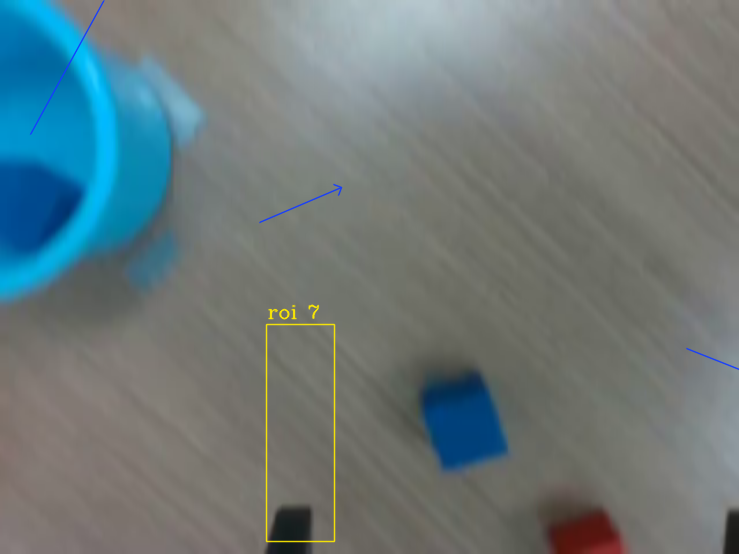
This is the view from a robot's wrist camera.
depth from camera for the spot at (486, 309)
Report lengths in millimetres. Approximately 274mm.
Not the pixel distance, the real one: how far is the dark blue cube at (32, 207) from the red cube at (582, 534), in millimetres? Approximately 233mm.
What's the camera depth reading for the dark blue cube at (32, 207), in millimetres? Approximately 246mm.
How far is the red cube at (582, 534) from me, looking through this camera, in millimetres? Approximately 270mm.
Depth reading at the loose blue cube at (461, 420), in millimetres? Approximately 254mm.
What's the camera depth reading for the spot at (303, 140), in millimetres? Approximately 269mm.
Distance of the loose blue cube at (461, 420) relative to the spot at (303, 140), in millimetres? Approximately 120mm.
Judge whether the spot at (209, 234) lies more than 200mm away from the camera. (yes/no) Yes.
